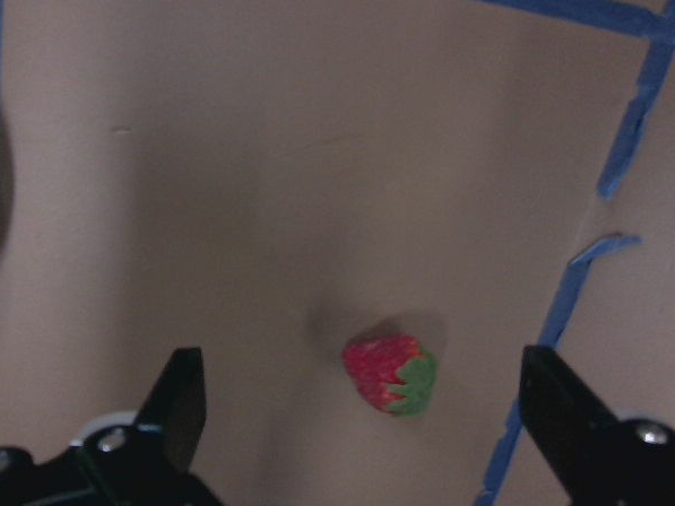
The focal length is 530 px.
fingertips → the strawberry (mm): 43
